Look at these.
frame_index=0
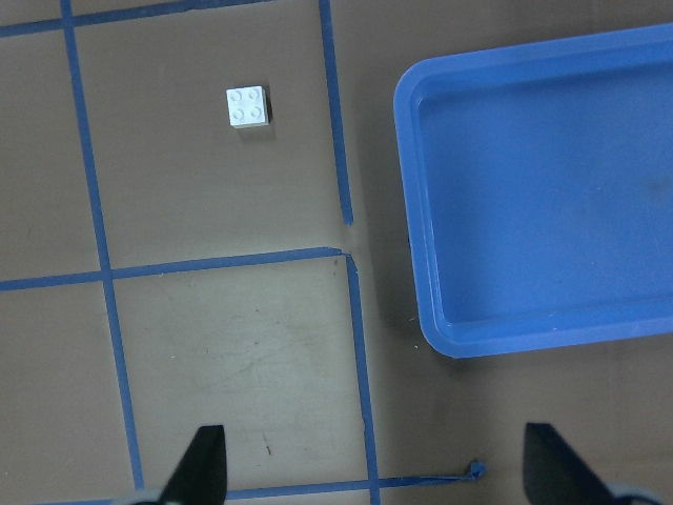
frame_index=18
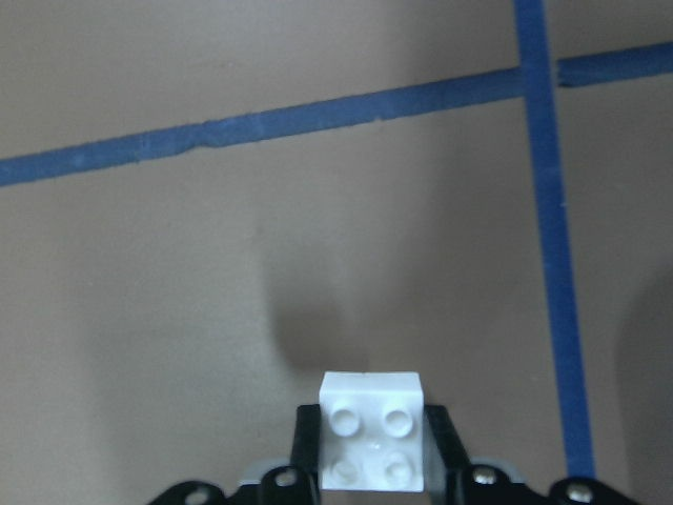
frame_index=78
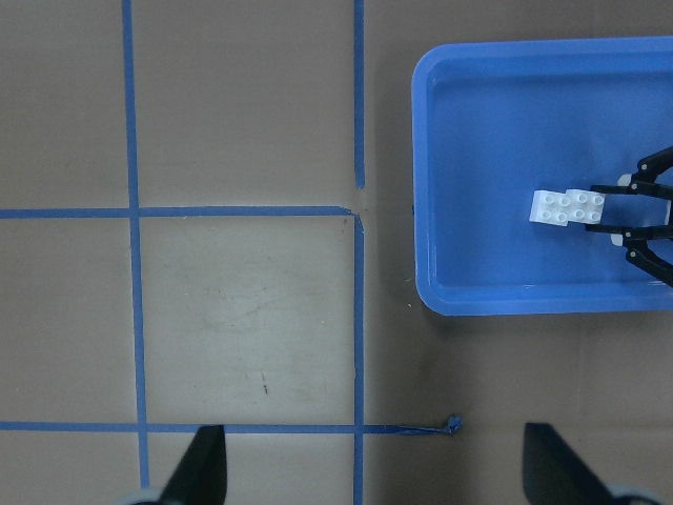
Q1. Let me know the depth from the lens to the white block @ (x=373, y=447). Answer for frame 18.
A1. 14.4 cm.

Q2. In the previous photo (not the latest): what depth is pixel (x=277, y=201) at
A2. 18.4 cm.

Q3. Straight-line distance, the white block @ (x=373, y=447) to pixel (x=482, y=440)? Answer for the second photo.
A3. 6.2 cm.

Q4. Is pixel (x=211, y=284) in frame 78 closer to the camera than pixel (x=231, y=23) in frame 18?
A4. No.

